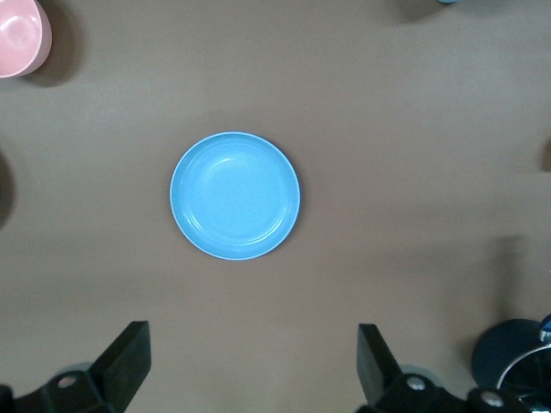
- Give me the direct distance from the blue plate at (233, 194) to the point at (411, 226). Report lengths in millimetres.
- Roughly 290 mm in a straight line.
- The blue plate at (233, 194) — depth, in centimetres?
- It's roughly 55.9 cm from the lens.
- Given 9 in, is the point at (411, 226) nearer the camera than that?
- no
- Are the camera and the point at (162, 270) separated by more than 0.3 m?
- yes
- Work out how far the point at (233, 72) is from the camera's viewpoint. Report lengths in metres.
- Around 0.530 m.
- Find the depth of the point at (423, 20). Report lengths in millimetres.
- Approximately 507 mm.
